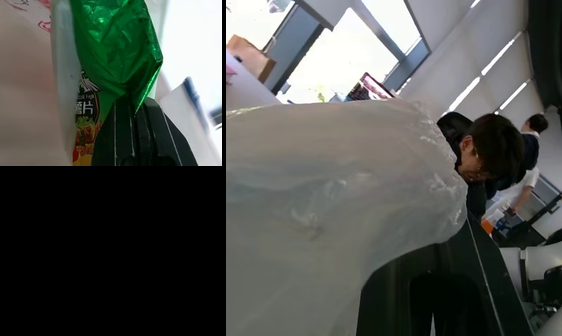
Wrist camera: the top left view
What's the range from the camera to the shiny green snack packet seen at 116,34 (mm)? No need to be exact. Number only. 91
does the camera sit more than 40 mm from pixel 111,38 Yes.
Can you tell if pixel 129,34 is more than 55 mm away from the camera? Yes.
